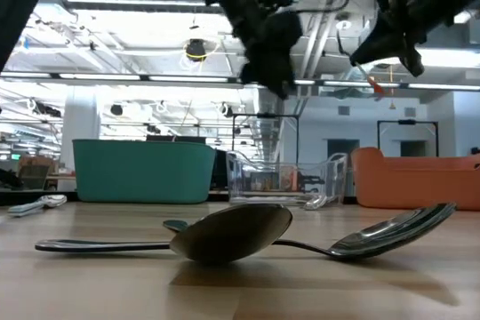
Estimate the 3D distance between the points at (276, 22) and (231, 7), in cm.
11.6
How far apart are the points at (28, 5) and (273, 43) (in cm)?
35.8
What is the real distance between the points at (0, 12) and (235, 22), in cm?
31.5
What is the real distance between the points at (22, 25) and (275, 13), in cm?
36.8
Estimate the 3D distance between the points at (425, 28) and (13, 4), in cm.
57.0
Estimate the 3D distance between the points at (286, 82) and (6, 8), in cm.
39.5
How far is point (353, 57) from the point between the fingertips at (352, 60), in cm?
0.7
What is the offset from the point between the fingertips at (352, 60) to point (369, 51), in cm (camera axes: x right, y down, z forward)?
1.9, -0.5, -2.3
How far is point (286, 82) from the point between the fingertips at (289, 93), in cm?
3.1
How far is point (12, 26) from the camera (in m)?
0.404
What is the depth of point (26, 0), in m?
0.412
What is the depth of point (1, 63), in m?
0.410
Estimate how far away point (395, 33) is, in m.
0.406
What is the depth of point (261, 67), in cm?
51.8
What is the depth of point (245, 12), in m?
0.465
